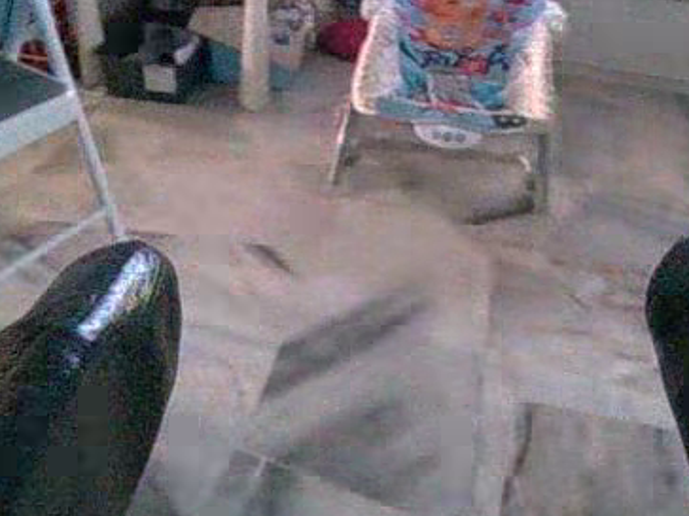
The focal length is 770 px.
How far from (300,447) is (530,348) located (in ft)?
1.393

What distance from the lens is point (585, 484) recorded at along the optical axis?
104.2cm

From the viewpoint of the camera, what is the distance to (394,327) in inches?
49.52

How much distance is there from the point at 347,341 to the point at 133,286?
3.756ft

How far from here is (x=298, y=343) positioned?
121.4 centimetres

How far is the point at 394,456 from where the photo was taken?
1057 millimetres

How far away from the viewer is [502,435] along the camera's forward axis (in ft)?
3.603

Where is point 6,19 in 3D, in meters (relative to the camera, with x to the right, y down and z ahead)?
(-0.448, -0.316, 1.014)

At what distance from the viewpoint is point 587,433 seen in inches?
43.84

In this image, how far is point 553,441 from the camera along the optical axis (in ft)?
3.606

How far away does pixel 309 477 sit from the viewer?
3.344 ft

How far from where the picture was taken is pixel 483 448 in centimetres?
107.7

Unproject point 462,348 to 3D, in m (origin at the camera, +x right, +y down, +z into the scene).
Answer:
(0.190, 0.148, 1.234)

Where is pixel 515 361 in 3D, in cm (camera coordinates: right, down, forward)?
(27.2, 16.7, 121.6)

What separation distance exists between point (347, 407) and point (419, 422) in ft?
0.349

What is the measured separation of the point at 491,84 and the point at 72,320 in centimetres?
163.6
